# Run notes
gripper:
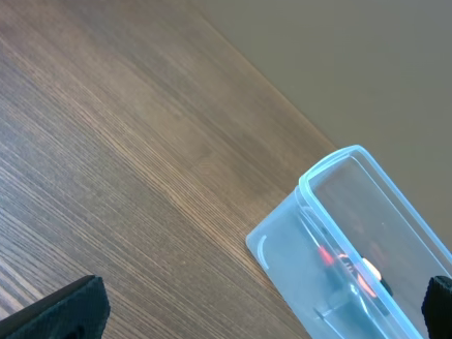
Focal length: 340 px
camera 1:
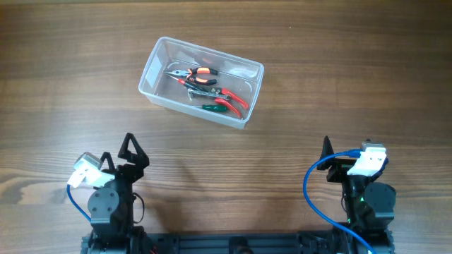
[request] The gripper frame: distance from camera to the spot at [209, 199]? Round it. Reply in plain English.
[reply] The estimated depth of the spot at [209, 199] from the camera is 34cm.
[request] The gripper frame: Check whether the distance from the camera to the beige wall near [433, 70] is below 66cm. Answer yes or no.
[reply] yes
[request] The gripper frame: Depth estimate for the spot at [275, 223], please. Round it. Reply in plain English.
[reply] Measured from the camera, the spot at [275, 223] is 32cm away.
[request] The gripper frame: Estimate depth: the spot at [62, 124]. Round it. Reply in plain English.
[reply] The photo places the spot at [62, 124] at a depth of 29cm.
